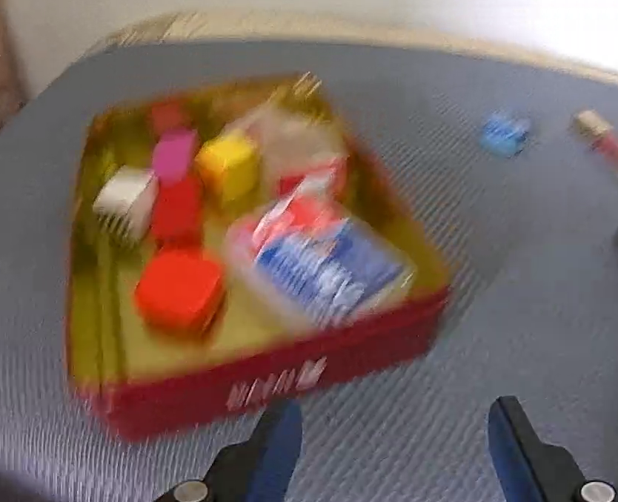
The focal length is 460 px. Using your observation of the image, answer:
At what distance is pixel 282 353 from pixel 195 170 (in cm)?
18.1

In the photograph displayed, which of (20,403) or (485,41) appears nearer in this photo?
(20,403)

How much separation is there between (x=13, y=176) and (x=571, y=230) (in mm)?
492

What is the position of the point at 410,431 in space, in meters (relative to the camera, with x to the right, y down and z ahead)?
(0.048, 0.088, 0.206)

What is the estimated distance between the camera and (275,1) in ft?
1.91

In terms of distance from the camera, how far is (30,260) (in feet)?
0.96

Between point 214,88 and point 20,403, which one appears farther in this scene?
point 214,88

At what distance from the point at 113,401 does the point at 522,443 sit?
0.485 ft

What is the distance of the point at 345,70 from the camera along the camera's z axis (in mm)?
477

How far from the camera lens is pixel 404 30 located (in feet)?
1.88

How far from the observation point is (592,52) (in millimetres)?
536

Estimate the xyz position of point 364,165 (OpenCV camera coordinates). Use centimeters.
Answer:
(3.3, -5.2, 27.2)

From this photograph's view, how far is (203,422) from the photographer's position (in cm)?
19.8

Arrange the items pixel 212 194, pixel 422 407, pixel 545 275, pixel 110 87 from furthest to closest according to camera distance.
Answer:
pixel 110 87
pixel 212 194
pixel 545 275
pixel 422 407

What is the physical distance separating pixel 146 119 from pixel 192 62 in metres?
0.22

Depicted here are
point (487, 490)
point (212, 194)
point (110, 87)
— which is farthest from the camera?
point (110, 87)

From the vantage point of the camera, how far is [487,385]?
0.22 m

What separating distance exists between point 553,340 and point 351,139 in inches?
6.93

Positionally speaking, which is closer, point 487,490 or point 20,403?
point 487,490

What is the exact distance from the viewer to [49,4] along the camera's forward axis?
0.60 metres

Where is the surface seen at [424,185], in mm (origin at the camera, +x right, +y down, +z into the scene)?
(86, -50, 333)

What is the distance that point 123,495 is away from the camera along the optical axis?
0.612 feet

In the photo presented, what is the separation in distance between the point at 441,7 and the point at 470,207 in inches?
15.40
